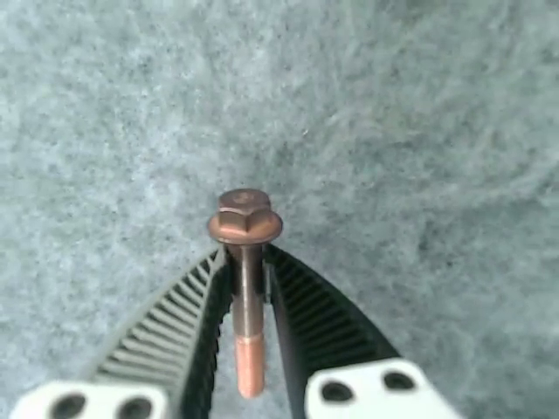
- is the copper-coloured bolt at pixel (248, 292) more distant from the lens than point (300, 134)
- No.
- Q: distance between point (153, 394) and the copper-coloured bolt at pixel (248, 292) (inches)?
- Roughly 1.9 inches.
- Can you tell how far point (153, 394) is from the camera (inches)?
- Roughly 2.8 inches.
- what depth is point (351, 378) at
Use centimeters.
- Roughly 7.3 centimeters.
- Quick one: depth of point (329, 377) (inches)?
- Roughly 2.9 inches.
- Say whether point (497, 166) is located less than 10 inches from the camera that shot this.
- Yes.
